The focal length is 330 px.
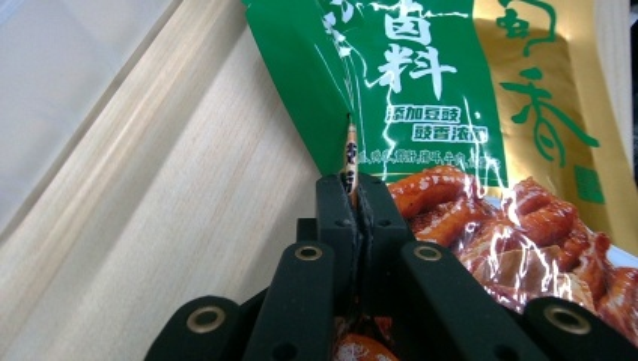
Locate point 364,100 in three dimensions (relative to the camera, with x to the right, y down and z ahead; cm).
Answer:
(1.4, -2.4, 9.7)

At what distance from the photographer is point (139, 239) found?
4.14 inches

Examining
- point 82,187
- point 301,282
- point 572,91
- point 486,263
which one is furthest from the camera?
point 572,91

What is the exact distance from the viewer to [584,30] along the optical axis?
0.141 meters

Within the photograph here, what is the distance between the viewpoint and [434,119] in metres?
0.110

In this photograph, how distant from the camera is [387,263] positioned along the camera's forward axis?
7.6 centimetres

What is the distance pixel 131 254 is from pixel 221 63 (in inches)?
3.11

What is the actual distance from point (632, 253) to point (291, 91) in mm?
125

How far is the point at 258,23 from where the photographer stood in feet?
0.326

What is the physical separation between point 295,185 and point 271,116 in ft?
0.097

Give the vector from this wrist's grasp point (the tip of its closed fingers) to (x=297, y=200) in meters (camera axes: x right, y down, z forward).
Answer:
(-0.018, 0.001, 0.002)

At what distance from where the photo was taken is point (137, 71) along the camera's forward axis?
0.413ft

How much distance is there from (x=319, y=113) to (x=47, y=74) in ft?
0.342

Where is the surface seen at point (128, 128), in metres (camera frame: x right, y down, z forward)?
(-0.069, -0.019, 0.118)

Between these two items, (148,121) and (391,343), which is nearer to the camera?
(391,343)

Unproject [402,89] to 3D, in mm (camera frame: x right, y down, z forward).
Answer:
(30, -32, 115)

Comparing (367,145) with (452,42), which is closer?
(367,145)

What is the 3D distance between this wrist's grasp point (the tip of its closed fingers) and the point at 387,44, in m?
0.062

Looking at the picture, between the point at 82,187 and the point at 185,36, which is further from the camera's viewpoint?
the point at 185,36

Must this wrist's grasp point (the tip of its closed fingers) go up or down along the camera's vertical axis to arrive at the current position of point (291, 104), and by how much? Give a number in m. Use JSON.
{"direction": "up", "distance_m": 0.030}

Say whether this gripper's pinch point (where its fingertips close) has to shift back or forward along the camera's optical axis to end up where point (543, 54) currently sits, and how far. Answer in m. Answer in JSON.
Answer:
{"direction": "forward", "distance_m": 0.021}

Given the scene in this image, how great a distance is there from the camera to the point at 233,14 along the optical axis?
140 mm

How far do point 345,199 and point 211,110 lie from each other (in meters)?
0.069

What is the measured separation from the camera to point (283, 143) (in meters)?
0.122

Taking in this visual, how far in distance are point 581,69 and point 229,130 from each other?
14.6cm

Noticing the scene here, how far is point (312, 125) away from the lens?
9.8 centimetres

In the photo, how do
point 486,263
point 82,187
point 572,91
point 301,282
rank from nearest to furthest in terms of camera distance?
point 301,282 < point 486,263 < point 82,187 < point 572,91
